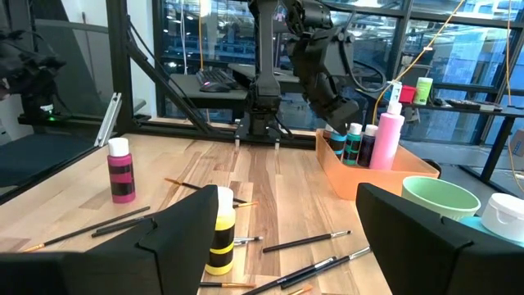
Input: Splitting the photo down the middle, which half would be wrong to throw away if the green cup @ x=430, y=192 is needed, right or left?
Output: right
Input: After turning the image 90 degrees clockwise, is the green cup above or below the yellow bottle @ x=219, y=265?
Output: below
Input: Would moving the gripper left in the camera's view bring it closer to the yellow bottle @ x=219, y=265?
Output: yes
